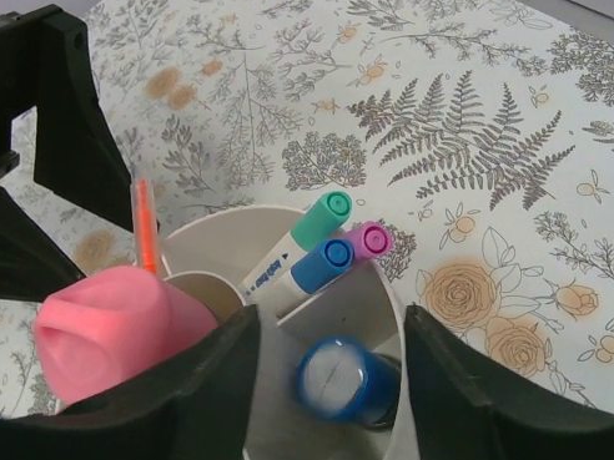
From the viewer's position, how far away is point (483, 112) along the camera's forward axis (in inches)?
12.32

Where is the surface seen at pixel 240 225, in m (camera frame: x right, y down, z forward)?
(-0.030, -0.002, 0.226)

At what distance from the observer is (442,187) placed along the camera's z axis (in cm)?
29.7

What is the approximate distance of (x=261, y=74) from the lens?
427 mm

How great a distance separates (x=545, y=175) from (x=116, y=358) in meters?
0.245

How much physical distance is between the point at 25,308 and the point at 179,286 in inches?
11.03

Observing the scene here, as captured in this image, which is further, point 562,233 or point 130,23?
point 130,23

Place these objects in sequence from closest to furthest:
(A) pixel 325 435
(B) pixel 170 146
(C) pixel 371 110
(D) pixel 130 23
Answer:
(A) pixel 325 435 → (C) pixel 371 110 → (B) pixel 170 146 → (D) pixel 130 23

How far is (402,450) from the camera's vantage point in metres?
0.152

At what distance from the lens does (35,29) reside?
0.241 metres

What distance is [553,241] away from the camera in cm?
25.2

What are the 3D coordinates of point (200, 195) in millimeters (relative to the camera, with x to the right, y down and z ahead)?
(-81, -26, 381)

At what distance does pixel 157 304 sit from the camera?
0.135 meters

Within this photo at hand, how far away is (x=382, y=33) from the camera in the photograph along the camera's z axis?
392 mm

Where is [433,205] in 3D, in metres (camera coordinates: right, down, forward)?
(0.077, -0.015, 0.293)

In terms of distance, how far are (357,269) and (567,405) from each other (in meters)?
0.101

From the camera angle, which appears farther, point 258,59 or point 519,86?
point 258,59

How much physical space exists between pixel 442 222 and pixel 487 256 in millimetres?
34

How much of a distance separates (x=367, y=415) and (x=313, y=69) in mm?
303

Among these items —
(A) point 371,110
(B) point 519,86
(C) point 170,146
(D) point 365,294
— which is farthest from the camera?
(C) point 170,146

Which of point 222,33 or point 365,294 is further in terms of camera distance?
point 222,33

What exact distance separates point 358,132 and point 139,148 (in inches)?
8.15

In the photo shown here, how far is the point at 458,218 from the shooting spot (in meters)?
0.281
